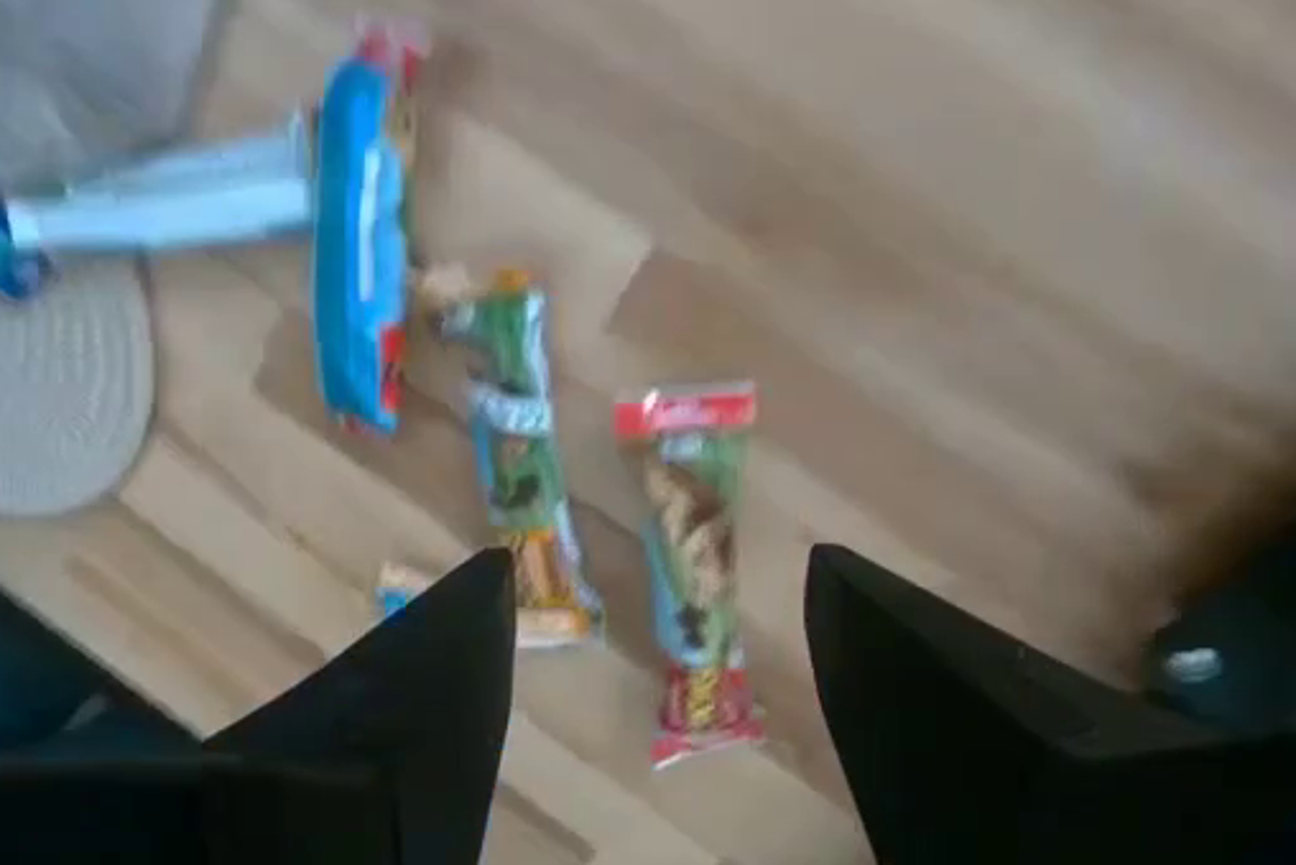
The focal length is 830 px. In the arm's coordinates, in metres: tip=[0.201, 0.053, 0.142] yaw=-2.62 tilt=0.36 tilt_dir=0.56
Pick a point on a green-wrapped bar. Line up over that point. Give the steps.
Green-wrapped bar: at (519, 486)
Where the gripper would land: (794, 317)
Error right in the picture ≈ -0.082 m
Error up in the picture ≈ -0.059 m
Picture right, in the arm's axes = (cos(yaw), sin(yaw)) = (cos(-2.62), sin(-2.62)) = (-0.867, -0.498)
Picture up, in the arm's axes = (-sin(yaw), cos(yaw)) = (0.498, -0.867)
Move = error right * picture right + error up * picture up = -0.082 * (-0.867, -0.498) + (-0.059) * (0.498, -0.867) = (0.042, 0.092) m
Goal = tip + move = (0.201, 0.053) + (0.042, 0.092) = (0.243, 0.145) m
Distance to move = sqrt(0.042^2 + 0.092^2) = 0.101 m
Lined up to begin with (within 0.02 m)? 0.101 >= 0.02, so no
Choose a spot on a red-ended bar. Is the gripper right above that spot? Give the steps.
Red-ended bar: at (690, 567)
Where the gripper would land: (794, 317)
Error right in the picture ≈ -0.023 m
Error up in the picture ≈ -0.078 m
Picture right, in the arm's axes = (cos(yaw), sin(yaw)) = (cos(-2.62), sin(-2.62)) = (-0.867, -0.498)
Picture up, in the arm's axes = (-sin(yaw), cos(yaw)) = (0.498, -0.867)
Move = error right * picture right + error up * picture up = -0.023 * (-0.867, -0.498) + (-0.078) * (0.498, -0.867) = (-0.019, 0.079) m
Goal = tip + move = (0.201, 0.053) + (-0.019, 0.079) = (0.182, 0.132) m
Distance to move = sqrt((-0.019)^2 + 0.079^2) = 0.081 m
Lined up (within 0.02 m)? 0.081 >= 0.02, so no
